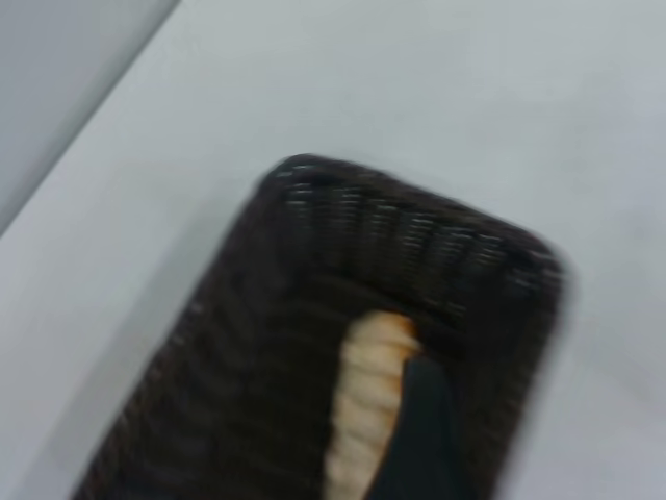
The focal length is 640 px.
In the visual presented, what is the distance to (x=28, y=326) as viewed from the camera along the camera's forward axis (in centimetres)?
46.1

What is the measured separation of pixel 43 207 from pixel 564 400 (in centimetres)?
41.6

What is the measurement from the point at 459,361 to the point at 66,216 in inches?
12.58

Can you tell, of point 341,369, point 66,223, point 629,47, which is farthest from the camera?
point 629,47

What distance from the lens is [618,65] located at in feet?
1.856

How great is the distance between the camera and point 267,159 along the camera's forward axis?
525mm

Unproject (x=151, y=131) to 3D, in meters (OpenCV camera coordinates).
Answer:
(-0.157, -0.105, 0.535)

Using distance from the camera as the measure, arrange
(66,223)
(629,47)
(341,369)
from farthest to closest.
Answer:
(629,47), (66,223), (341,369)

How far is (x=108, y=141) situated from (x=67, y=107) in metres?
0.058

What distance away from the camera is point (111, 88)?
0.577 metres

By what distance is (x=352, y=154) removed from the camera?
0.527m

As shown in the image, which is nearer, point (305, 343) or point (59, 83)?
point (305, 343)

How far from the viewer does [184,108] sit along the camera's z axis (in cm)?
54.5

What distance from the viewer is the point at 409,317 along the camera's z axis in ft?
1.510

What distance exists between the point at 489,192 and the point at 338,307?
0.517ft

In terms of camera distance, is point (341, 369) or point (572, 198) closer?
point (341, 369)

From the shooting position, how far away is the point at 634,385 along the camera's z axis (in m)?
0.447

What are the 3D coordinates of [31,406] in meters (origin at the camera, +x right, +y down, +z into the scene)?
(-0.210, 0.102, 0.438)

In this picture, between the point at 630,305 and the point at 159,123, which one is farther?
the point at 159,123

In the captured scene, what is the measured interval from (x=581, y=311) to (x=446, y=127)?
0.611ft

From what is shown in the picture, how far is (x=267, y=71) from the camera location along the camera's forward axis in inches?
22.12

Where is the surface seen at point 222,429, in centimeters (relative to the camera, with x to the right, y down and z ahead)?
(-7.9, 11.5, 42.8)

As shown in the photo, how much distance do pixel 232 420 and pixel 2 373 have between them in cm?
16.5
